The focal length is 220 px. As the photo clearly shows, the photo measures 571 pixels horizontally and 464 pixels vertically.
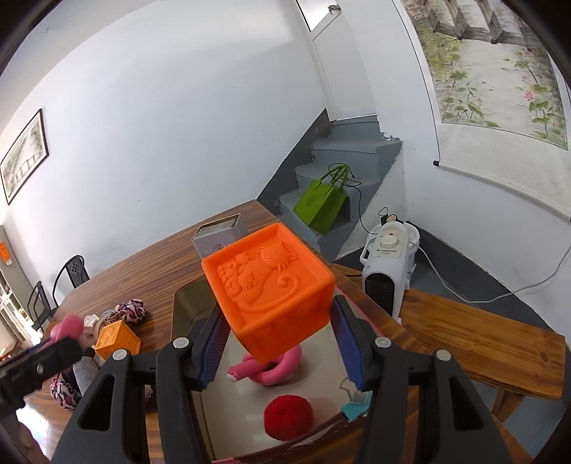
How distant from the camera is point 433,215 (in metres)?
1.01

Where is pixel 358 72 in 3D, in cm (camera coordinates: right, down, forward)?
(54.2, -118.5, 110.7)

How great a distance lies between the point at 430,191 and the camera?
0.97m

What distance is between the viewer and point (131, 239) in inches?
69.34

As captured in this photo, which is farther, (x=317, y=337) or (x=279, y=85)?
(x=279, y=85)

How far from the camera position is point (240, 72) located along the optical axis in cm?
141.4

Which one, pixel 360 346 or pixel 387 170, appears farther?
pixel 387 170

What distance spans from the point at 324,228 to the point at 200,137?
4.218 ft

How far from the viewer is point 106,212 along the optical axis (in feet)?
5.20

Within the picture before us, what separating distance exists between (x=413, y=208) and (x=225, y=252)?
4.470 ft

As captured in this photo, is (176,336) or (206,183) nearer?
(176,336)

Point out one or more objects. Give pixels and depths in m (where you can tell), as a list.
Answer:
- green bag [321, 205]: 1.098 m
- white heater [387, 264]: 0.423 m
- wooden bench [482, 339]
- red ball [288, 416]: 0.123 m
- box [186, 314]: 0.276 m
- orange embossed cube [271, 289]: 0.099 m

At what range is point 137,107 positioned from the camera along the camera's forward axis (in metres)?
1.30

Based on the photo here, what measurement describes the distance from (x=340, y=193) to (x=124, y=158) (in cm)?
179.0

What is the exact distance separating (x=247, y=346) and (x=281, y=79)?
2.05m

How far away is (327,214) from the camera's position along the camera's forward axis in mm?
1122

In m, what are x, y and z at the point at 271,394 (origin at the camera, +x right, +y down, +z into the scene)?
(-0.009, 0.146, 0.175)

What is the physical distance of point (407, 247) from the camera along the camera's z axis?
0.49 meters
